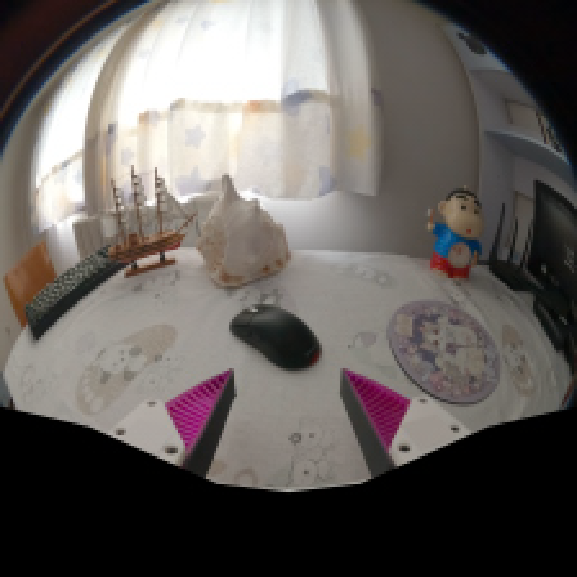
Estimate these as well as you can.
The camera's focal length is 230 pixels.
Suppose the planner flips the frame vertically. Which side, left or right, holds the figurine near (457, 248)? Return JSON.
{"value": "right"}
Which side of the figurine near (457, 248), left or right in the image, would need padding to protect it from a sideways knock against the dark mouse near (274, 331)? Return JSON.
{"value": "left"}
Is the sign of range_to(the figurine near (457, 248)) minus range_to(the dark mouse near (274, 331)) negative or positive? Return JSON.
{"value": "positive"}
